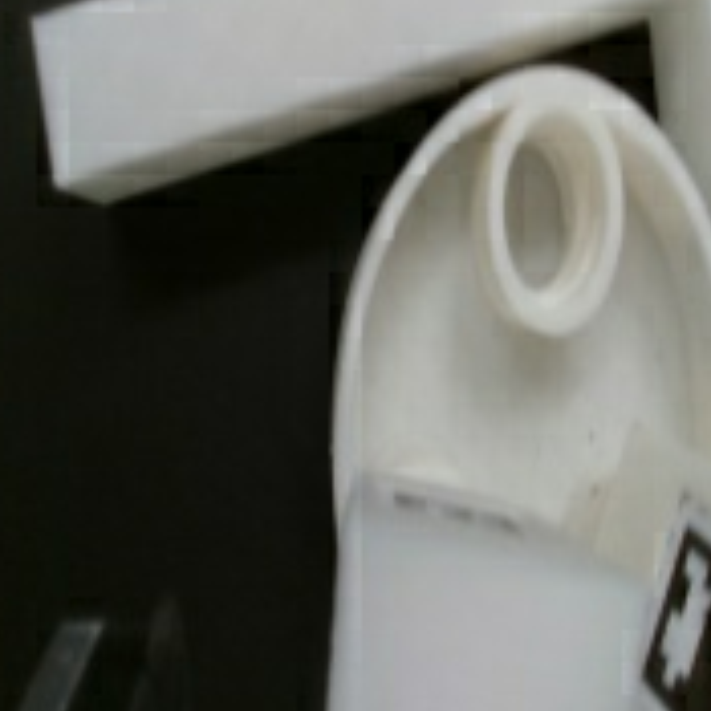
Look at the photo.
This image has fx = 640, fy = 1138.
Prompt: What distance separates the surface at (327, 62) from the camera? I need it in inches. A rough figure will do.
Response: 6 inches.

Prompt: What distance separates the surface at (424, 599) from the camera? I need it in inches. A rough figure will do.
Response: 3 inches.

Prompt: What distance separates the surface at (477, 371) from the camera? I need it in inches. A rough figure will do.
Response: 7 inches.

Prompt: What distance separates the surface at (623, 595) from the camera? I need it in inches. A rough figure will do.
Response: 3 inches.

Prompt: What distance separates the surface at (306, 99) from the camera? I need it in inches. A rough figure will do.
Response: 6 inches.

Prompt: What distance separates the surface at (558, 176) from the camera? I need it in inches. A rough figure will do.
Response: 7 inches.

